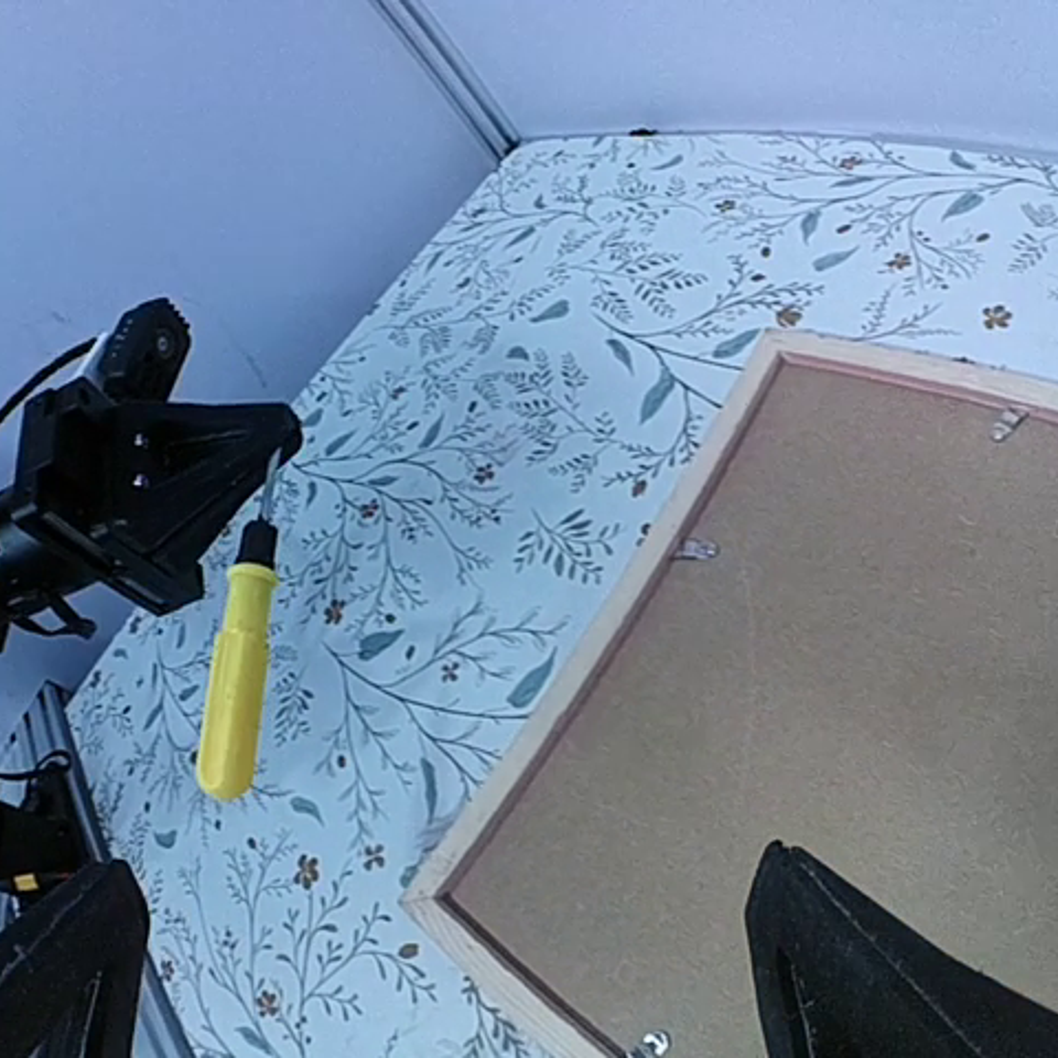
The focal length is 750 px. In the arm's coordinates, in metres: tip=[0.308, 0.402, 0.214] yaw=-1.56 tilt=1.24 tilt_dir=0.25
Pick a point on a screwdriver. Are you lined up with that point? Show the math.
Screwdriver: pixel (225, 761)
Going straight down, the gripper lands at: (761, 971)
Gap right in the picture ≈ -0.121 m
Gap up in the picture ≈ 0.071 m
Picture right, in the arm's axes = (cos(yaw), sin(yaw)) = (cos(-1.56), sin(-1.56)) = (0.011, -1.000)
Picture up, in the arm's axes = (-sin(yaw), cos(yaw)) = (1.000, 0.011)
Move = gap right * picture right + gap up * picture up = -0.121 * (0.011, -1.000) + 0.071 * (1.000, 0.011) = (0.070, 0.122) m
Goal = tip + move = (0.308, 0.402) + (0.070, 0.122) = (0.378, 0.524) m
Length of the move = sqrt(0.070^2 + 0.122^2) = 0.141 m
Lined up (within 0.02 m)? 0.141 >= 0.02, so no
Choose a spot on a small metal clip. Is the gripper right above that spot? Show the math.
Small metal clip: pixel (1010, 419)
Going straight down, the gripper lands at: (761, 971)
Gap right in the picture ≈ 0.167 m
Gap up in the picture ≈ 0.173 m
Picture right, in the arm's axes = (cos(yaw), sin(yaw)) = (cos(-1.56), sin(-1.56)) = (0.011, -1.000)
Picture up, in the arm's axes = (-sin(yaw), cos(yaw)) = (1.000, 0.011)
Move = gap right * picture right + gap up * picture up = 0.167 * (0.011, -1.000) + 0.173 * (1.000, 0.011) = (0.175, -0.165) m
Goal = tip + move = (0.308, 0.402) + (0.175, -0.165) = (0.483, 0.237) m
Length of the move = sqrt(0.175^2 + (-0.165)^2) = 0.241 m
Lined up (within 0.02 m)? 0.241 >= 0.02, so no
